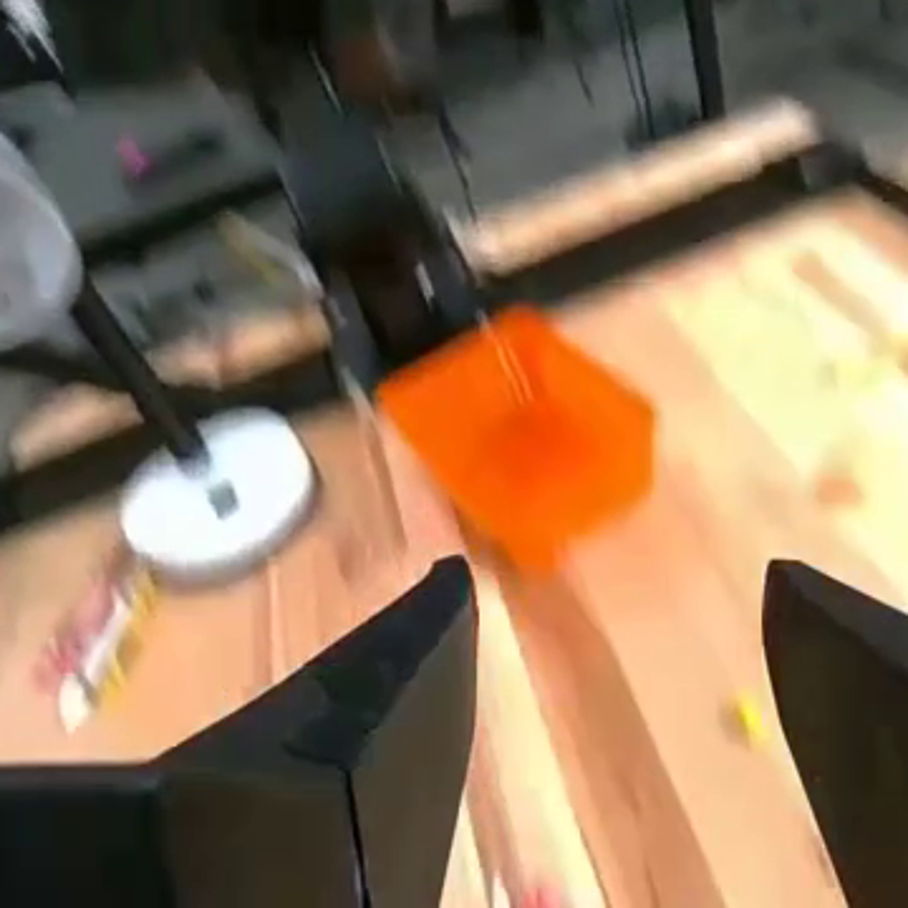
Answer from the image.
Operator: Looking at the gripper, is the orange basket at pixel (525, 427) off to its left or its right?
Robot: Left
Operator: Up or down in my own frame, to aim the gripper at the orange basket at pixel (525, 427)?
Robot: Down
